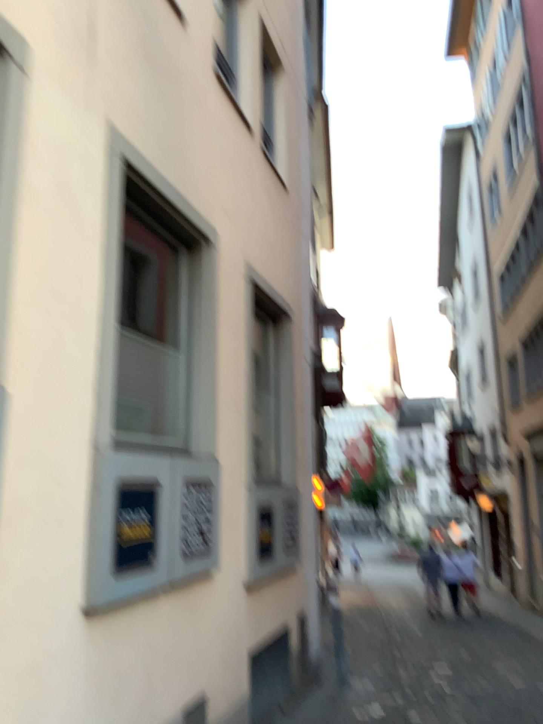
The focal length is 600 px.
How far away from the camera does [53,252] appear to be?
263 centimetres

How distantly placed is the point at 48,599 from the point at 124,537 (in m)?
0.54

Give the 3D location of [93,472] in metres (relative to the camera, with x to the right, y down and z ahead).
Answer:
(-0.82, 0.54, 2.77)

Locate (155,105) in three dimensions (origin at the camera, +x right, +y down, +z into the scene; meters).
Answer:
(-0.71, -1.55, 3.71)

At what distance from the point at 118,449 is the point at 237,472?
5.57 feet

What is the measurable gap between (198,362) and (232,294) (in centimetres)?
78

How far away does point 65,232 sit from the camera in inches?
107

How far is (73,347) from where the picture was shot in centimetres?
274

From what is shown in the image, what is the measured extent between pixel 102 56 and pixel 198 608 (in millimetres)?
3257

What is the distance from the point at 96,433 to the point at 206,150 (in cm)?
253

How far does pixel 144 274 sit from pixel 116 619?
2.07 metres

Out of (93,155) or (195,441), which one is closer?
(93,155)

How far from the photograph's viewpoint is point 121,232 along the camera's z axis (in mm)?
3734

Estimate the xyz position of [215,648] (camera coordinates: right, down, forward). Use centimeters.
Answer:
(-37, 196, 401)

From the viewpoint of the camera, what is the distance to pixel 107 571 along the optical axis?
2.80 meters

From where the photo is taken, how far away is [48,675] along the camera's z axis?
2428mm

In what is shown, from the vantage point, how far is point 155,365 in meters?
3.93

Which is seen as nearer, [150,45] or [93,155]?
[93,155]

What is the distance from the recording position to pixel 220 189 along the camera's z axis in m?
4.64

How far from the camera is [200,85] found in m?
4.50
